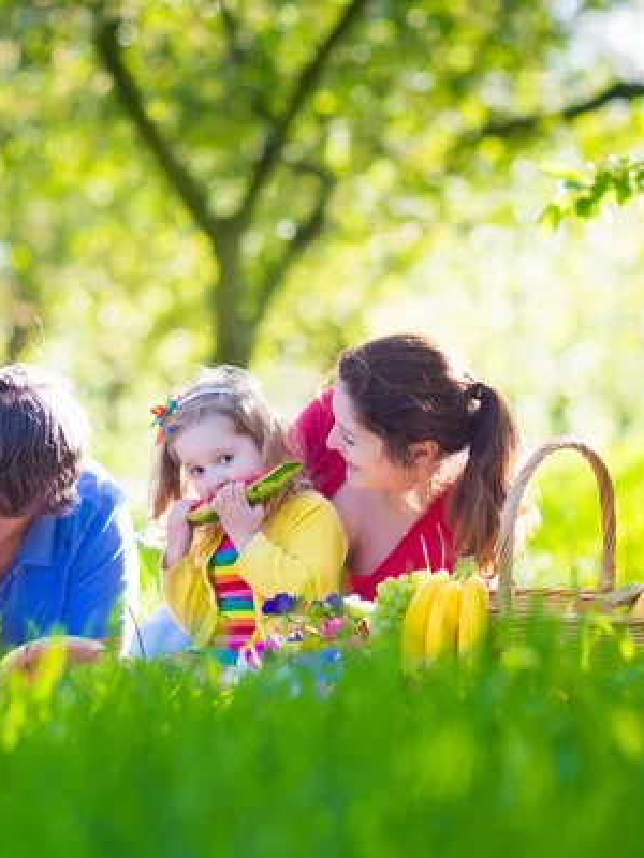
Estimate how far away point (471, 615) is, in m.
3.076
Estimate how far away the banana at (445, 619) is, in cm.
316.0
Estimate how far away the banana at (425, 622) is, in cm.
321.1
